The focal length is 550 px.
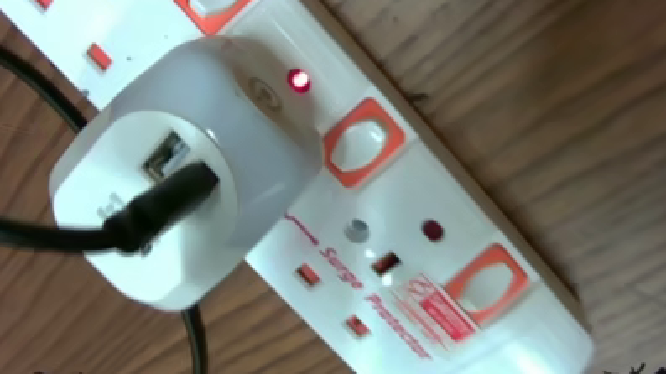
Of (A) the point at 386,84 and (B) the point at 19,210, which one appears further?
(B) the point at 19,210

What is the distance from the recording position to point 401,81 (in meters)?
0.162

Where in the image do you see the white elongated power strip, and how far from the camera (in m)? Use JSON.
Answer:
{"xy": [472, 361], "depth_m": 0.160}

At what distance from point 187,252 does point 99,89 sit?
6.1 centimetres

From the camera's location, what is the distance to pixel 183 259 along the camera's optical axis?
132mm

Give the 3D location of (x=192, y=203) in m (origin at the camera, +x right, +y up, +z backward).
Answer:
(-0.029, -0.004, -0.113)

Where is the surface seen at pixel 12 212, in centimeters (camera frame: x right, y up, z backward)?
(-12.7, -1.0, -21.9)

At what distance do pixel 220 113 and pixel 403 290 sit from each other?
76 millimetres

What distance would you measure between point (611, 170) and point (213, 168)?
11.3cm

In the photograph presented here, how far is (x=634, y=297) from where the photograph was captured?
16.8cm

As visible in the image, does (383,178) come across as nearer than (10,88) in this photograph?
Yes

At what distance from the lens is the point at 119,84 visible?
0.156m

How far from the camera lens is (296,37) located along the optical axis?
0.143 metres

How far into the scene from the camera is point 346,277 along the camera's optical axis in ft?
0.527

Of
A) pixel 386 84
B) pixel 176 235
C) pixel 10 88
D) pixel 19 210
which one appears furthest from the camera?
pixel 19 210

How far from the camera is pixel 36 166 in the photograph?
0.208 metres

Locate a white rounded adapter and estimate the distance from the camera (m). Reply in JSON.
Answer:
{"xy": [192, 249], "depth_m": 0.130}

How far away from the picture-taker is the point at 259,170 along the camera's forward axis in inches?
4.71

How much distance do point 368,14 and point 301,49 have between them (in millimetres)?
27
